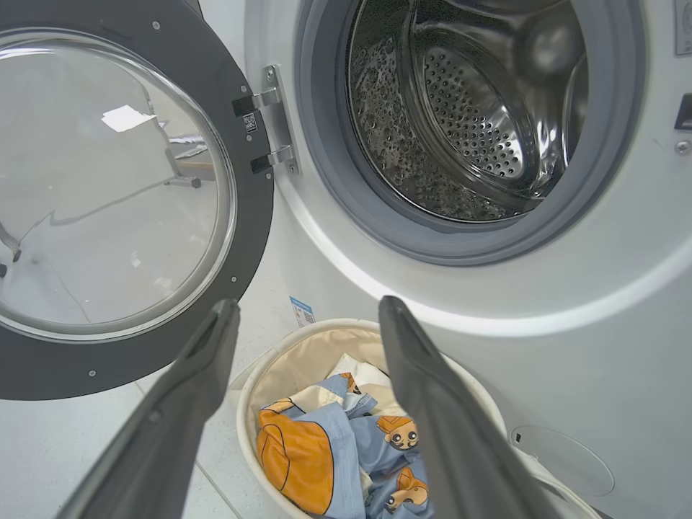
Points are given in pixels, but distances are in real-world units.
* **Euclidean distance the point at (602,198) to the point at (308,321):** 51.6 centimeters
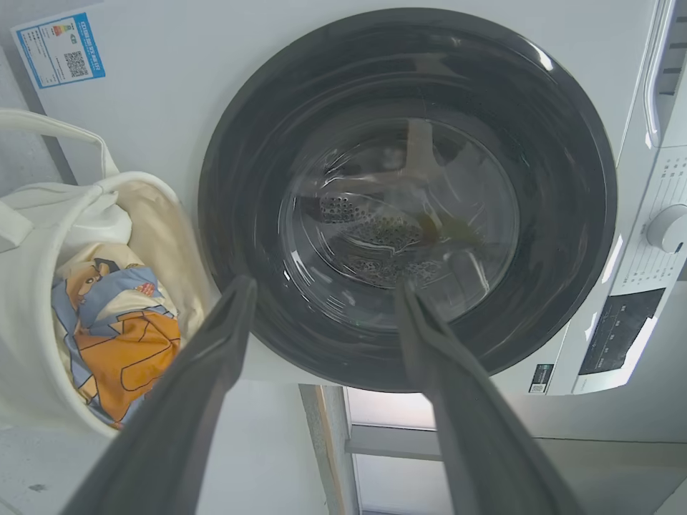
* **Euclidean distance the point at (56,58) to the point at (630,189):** 67.6 centimeters
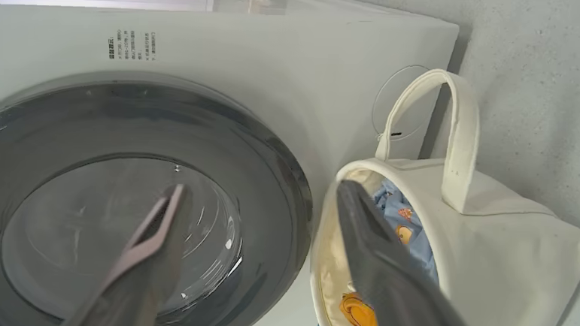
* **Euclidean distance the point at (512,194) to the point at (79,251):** 54.3 centimeters
